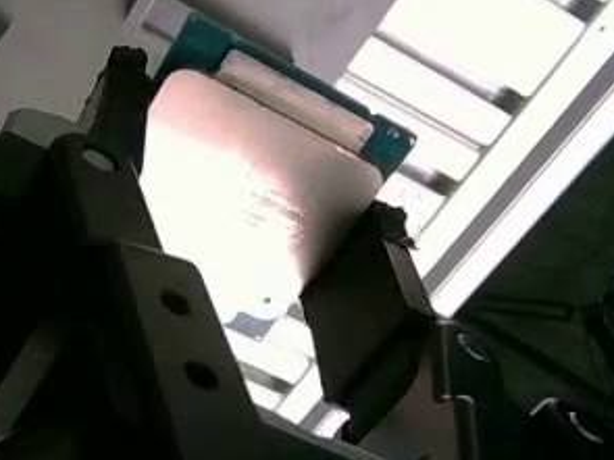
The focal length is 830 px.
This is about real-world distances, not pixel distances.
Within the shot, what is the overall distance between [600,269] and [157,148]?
4.399 feet

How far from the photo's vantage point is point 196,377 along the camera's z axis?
0.261 feet

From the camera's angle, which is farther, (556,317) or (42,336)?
(556,317)

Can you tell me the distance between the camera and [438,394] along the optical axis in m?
0.109

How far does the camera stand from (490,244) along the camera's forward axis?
0.345 metres

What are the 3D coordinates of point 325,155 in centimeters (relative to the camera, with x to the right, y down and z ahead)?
(0.3, -1.3, 14.1)

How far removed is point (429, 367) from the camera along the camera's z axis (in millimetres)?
118

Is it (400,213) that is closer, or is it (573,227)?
(400,213)

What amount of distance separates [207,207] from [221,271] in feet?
0.047

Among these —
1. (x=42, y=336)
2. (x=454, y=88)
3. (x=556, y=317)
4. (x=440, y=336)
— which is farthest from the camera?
(x=556, y=317)

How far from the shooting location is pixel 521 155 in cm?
32.4

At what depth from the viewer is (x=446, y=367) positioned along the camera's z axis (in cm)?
11.5

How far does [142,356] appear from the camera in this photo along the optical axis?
0.249 feet

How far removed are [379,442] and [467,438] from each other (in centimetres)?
2.1

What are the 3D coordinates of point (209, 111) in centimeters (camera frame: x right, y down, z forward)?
(-1.6, -1.9, 13.3)

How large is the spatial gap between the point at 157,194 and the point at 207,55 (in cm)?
2.5

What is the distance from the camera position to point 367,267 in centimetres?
14.5

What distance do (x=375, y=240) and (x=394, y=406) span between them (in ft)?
0.114

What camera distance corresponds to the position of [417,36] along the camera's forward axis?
0.970 feet

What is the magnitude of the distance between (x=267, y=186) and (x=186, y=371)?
0.067 m

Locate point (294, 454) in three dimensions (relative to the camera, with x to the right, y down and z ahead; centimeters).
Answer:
(-0.1, 2.2, 8.3)

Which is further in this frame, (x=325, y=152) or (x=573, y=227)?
(x=573, y=227)

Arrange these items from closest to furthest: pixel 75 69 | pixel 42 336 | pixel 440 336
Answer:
pixel 42 336, pixel 440 336, pixel 75 69
